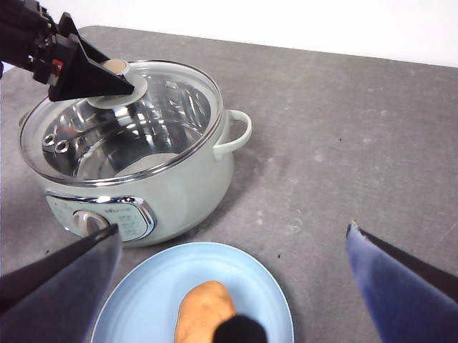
If this photo were flipped upside down, would the orange-brown potato appear above the lid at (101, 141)?
yes
If you trim the photo inward from its left edge, which gets cut off first, the lid or the orange-brown potato?
the lid
Seen by the camera, which item is not farther right, the handle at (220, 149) or the lid?
the lid
If a waterline drawn on the image rose steadily from its bottom edge, which of the orange-brown potato or the handle would it reach first?
the orange-brown potato
